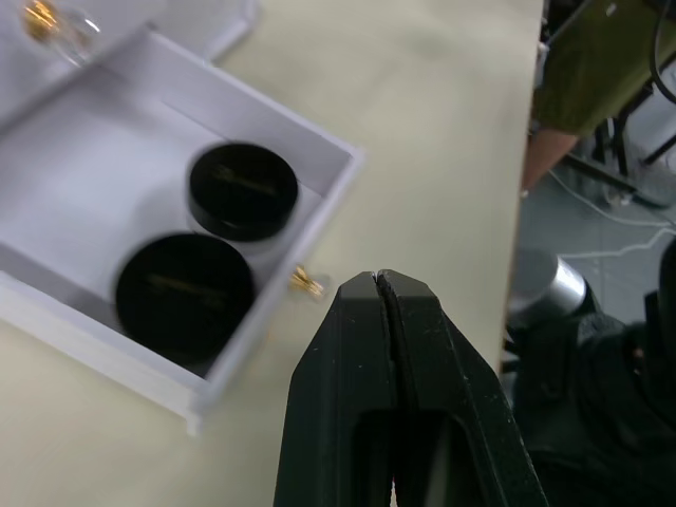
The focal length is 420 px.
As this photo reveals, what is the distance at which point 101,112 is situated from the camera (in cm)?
22.8

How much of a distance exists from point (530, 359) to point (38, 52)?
393mm

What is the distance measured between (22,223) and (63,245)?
0.072ft

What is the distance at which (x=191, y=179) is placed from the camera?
0.19 metres

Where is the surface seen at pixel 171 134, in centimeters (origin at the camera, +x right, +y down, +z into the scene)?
(-9.5, -6.7, 23.6)

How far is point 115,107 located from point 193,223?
0.10 metres

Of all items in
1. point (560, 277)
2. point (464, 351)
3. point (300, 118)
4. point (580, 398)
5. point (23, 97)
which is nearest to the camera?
point (464, 351)

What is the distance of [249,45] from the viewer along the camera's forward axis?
0.34m

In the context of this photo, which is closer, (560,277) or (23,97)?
(23,97)

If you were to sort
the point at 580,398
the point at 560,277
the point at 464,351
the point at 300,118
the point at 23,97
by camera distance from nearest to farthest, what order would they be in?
the point at 464,351 < the point at 23,97 < the point at 300,118 < the point at 580,398 < the point at 560,277

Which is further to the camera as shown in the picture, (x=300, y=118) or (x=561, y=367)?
(x=561, y=367)

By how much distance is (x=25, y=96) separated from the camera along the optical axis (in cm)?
14.8

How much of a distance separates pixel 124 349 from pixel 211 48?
0.719 ft

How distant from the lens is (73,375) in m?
0.17

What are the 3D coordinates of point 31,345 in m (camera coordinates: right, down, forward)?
(-0.131, 0.040, 0.175)

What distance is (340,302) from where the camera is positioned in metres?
0.07

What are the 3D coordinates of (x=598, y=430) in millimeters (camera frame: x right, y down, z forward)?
(179, 122, 282)

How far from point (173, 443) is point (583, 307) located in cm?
40.3

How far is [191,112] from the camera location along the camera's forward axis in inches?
9.30

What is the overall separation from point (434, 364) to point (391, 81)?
0.34 metres

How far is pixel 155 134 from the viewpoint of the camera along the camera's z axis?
0.23m

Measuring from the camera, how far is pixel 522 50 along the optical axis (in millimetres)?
458

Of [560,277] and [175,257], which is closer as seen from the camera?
[175,257]
